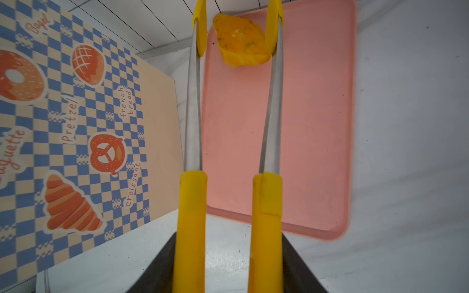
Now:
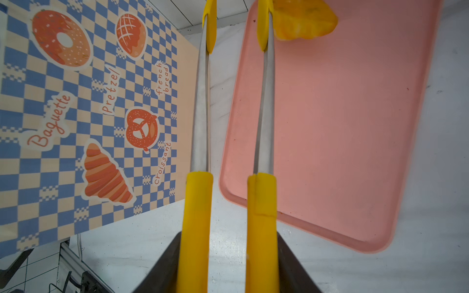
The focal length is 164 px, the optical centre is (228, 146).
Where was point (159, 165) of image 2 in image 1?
[130, 186]
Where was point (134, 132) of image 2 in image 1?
[99, 158]
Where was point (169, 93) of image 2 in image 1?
[134, 115]
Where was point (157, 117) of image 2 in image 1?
[124, 140]
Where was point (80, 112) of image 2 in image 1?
[37, 145]
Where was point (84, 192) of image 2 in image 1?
[47, 226]
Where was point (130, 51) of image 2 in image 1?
[89, 79]
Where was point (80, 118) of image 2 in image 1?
[37, 150]
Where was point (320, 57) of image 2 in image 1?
[270, 70]
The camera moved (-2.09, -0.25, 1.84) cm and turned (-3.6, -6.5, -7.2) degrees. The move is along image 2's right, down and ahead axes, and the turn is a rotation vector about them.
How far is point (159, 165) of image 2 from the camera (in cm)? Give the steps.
In image 1: (130, 186)
Lens distortion: small
Corrected for the turn = (130, 186) rotated by (3.6, 6.5, 7.2) degrees = (151, 163)
Disparity in x = 151 - 159 = -8 px, too small to triangulate
Depth: about 24.9 cm
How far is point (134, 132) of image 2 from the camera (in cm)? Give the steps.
In image 1: (99, 158)
Lens distortion: small
Corrected for the turn = (99, 158) rotated by (3.6, 6.5, 7.2) degrees = (127, 133)
Disparity in x = 127 - 134 = -7 px, too small to triangulate
Depth: about 22.0 cm
